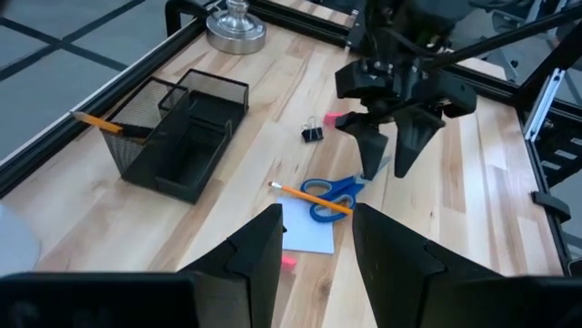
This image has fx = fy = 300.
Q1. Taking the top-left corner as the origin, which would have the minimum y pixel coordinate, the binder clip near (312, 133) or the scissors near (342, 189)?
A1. the binder clip

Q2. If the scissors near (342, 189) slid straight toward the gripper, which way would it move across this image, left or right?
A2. left

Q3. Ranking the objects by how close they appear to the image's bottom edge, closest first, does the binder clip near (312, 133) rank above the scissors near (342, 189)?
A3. no

